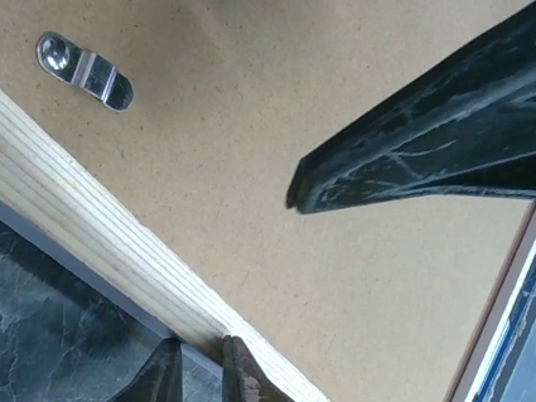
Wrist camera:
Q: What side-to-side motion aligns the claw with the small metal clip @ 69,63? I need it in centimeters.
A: Left by 2.5cm.
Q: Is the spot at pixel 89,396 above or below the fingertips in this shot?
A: Below.
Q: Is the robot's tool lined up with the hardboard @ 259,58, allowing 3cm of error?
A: No.
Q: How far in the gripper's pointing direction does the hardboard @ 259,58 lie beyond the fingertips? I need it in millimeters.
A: ~57mm.
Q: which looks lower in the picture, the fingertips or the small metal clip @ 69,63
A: The fingertips.
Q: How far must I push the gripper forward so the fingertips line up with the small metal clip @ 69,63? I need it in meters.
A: ~0.020m.
